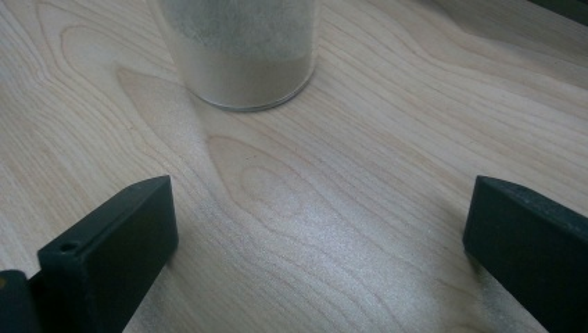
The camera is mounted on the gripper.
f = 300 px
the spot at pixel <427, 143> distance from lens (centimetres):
10.7
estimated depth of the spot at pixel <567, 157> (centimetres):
10.2
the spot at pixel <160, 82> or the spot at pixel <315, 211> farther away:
spot at pixel <160, 82>
